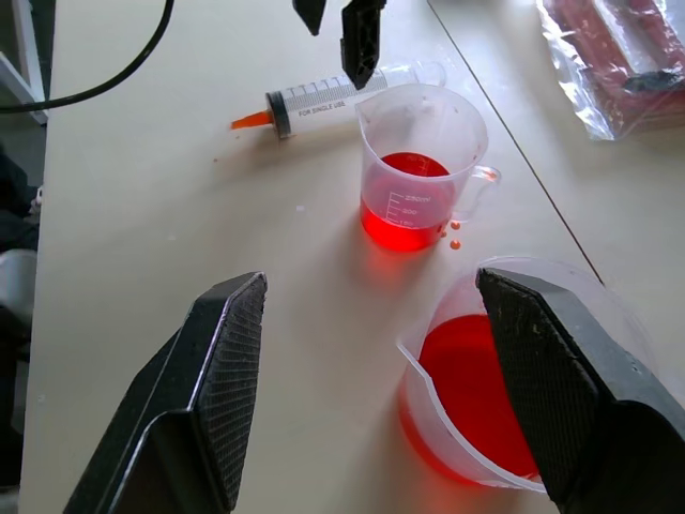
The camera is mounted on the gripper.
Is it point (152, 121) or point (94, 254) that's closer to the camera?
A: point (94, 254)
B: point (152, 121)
A: point (94, 254)
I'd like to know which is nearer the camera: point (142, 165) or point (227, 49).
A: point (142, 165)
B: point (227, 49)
A: point (142, 165)
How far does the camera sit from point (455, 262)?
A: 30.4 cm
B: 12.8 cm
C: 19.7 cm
A: 30.4 cm
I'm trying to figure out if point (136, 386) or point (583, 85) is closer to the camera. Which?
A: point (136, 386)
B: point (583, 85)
A: point (136, 386)
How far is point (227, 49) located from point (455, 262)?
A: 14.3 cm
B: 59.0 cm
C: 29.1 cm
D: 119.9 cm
C: 29.1 cm
